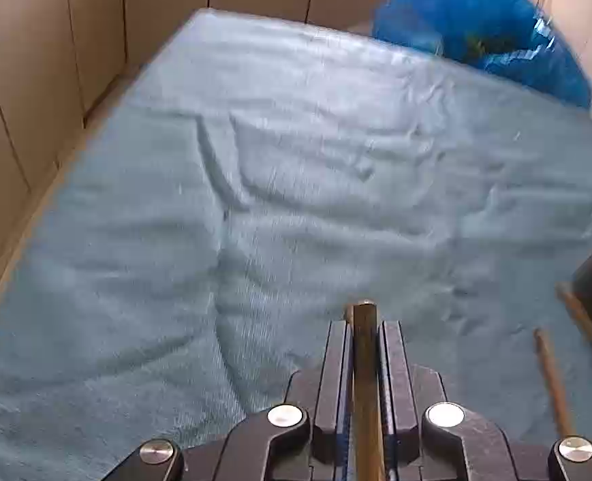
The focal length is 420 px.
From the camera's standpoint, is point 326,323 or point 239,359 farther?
point 326,323

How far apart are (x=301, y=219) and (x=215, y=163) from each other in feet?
0.281

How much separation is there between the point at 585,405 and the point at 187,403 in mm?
268

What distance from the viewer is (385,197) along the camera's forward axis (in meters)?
0.330

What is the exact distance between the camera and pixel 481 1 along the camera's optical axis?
647 millimetres

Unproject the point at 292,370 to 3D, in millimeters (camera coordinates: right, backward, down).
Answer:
(-3, -234, 75)

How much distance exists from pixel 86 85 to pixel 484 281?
1459 millimetres

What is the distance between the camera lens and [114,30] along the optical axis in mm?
1350

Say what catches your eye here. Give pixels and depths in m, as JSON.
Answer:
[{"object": "blue cloth", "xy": [301, 191], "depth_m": 0.321}]

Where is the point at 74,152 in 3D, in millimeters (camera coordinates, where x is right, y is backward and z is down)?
(-803, -1326, -297)

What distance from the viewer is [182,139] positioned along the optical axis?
339mm

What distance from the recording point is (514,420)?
0.225 meters

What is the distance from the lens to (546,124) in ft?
1.500

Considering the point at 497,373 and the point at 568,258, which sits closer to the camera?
the point at 497,373

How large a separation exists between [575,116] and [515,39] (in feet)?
0.927

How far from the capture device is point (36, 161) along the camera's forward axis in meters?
1.093

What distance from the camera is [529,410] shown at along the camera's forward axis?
0.230 m

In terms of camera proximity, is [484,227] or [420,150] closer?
[484,227]
